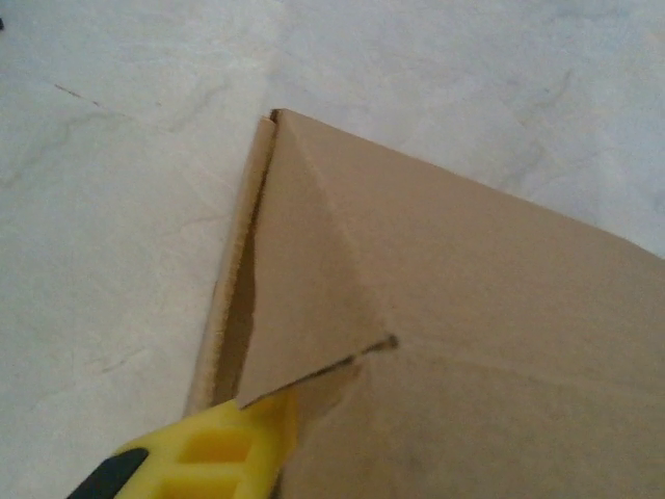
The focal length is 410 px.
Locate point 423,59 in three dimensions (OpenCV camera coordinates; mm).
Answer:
(62, -122, 260)

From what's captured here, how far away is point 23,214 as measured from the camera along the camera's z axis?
5.93 inches

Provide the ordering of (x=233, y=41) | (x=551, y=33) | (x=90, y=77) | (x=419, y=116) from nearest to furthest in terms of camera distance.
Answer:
(x=90, y=77) → (x=233, y=41) → (x=419, y=116) → (x=551, y=33)

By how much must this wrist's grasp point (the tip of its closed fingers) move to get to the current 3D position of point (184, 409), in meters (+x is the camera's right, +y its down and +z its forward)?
(-0.055, 0.025, 0.061)

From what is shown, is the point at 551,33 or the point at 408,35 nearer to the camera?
the point at 408,35

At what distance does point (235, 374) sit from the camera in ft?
0.522

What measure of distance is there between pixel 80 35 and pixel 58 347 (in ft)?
0.442

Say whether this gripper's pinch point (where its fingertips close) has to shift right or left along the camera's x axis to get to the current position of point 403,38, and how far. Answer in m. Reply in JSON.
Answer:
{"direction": "right", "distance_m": 0.048}

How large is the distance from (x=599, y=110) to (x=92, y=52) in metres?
0.354

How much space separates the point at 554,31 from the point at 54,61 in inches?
14.03

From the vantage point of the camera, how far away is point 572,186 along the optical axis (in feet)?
0.928

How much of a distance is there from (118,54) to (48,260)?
98mm

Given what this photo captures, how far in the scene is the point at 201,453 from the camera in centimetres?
6.8

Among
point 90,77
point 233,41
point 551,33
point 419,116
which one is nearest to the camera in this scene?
point 90,77

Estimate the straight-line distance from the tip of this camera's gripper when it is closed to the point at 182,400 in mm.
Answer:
85

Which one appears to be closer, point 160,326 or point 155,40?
point 160,326

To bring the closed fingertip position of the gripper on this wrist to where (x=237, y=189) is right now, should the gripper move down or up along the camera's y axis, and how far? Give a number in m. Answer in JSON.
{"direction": "up", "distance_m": 0.063}

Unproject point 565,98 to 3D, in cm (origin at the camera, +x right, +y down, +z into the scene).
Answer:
(18.4, -11.7, 31.0)

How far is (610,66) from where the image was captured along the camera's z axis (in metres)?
0.352

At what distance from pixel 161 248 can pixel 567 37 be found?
364mm

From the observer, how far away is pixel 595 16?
1.200 feet

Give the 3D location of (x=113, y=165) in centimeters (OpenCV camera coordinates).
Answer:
(-8.8, -3.5, 16.8)

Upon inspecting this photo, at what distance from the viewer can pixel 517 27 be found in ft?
1.024

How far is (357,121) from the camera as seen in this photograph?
225 millimetres

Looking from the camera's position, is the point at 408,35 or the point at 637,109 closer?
the point at 408,35

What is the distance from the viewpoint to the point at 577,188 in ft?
0.934

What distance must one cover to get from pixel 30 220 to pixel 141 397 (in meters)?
0.078
